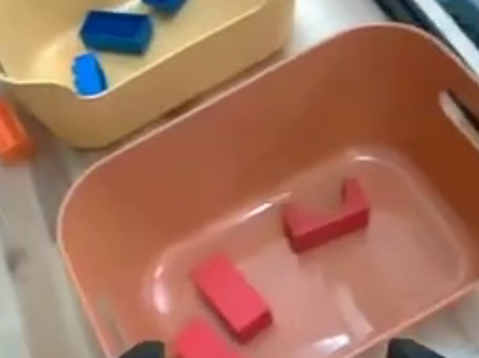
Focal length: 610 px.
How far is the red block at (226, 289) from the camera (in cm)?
44.2
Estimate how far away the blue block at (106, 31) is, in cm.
61.0
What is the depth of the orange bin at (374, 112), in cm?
42.7
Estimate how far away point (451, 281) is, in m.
0.440
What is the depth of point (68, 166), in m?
0.553
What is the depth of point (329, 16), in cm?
56.4
